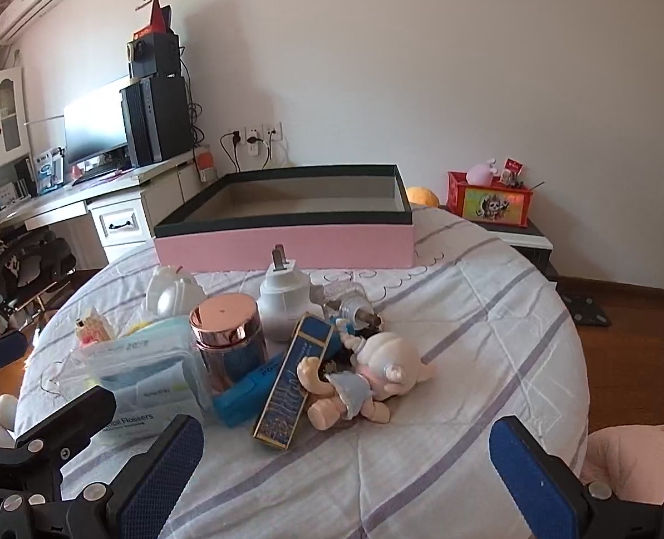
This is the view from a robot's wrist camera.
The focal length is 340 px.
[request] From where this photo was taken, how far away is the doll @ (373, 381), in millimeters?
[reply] 186
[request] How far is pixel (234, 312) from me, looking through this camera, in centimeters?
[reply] 20.7
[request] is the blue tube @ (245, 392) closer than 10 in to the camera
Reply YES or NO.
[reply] YES
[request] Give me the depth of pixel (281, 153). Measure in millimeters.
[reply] 1506
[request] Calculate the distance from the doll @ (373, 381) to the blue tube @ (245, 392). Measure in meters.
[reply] 0.075
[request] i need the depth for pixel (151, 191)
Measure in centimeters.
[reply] 112.9
